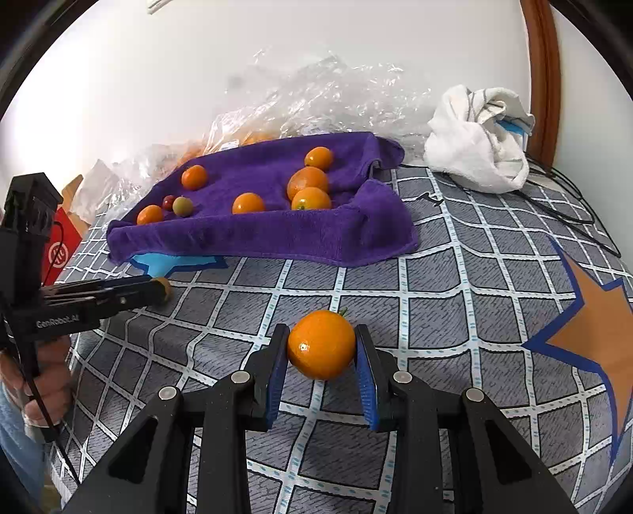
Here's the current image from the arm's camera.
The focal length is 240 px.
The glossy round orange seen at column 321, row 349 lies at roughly 9.8cm from the camera.
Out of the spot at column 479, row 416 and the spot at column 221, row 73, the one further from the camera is the spot at column 221, row 73.
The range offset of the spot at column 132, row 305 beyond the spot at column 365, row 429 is 4.2cm.
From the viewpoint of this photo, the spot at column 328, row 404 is 10.9cm away.
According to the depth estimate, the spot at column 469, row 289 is 12.6cm from the camera.
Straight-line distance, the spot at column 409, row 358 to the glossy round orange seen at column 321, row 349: 5.2cm.
